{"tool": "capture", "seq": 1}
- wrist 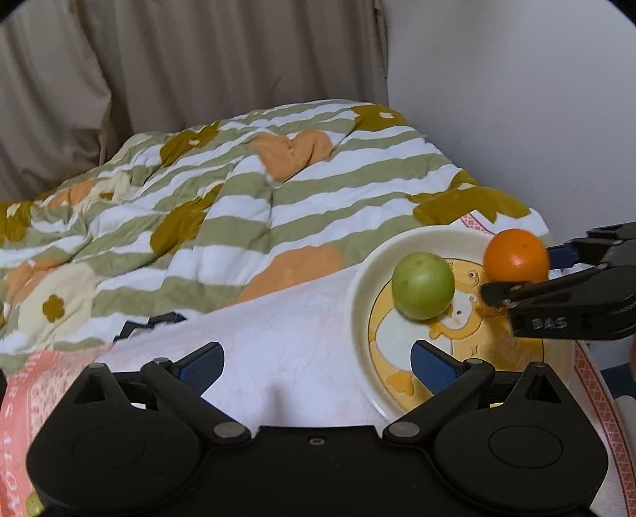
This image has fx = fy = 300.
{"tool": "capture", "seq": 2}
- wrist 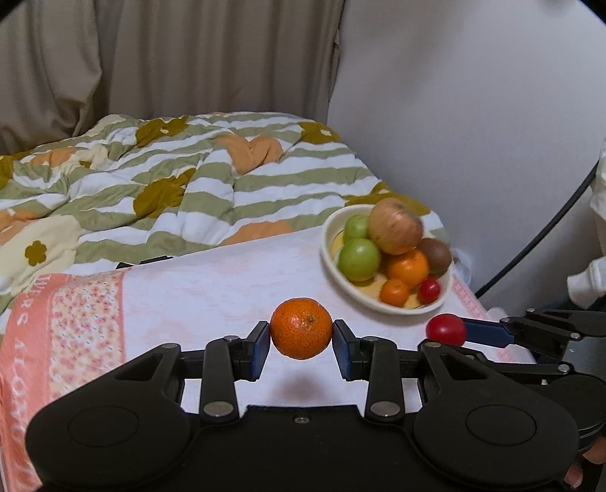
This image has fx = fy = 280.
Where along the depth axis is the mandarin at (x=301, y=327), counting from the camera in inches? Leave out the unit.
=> 5.5
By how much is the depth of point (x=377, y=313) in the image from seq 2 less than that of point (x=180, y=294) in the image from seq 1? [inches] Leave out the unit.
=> 4.3
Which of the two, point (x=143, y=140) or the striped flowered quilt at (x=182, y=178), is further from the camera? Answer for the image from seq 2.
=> point (x=143, y=140)
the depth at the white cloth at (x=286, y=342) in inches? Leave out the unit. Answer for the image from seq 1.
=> 9.5
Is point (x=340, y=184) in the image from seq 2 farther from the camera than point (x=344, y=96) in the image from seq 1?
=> nope
